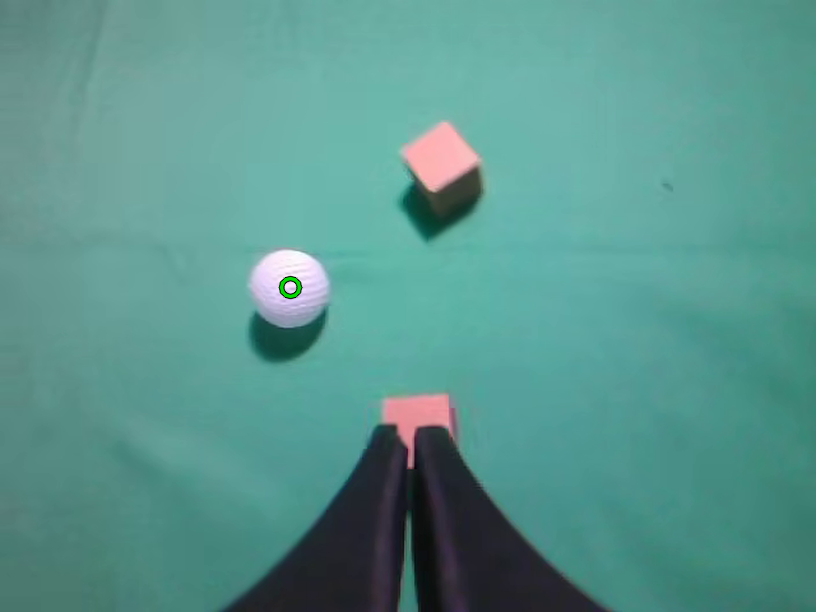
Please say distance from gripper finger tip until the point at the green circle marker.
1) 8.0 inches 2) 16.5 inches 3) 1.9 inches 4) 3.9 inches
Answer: 1)
